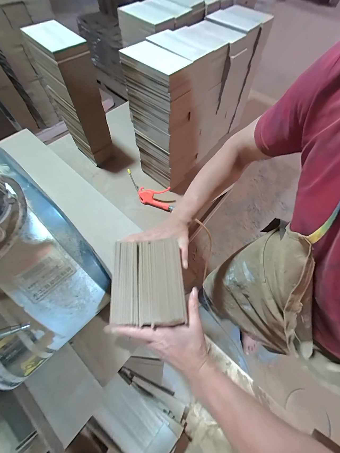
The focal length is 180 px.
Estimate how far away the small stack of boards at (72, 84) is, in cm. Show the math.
Endpoints: (43, 22), (107, 160)
Physical span ~ 52.6 cm
Span in the image = sqrt((107 - 43)**2 + (160 - 22)**2) = 152 px
Depth = focal length * physical span / span in the image = 180 * 52.6 / 152 = 62.3 cm
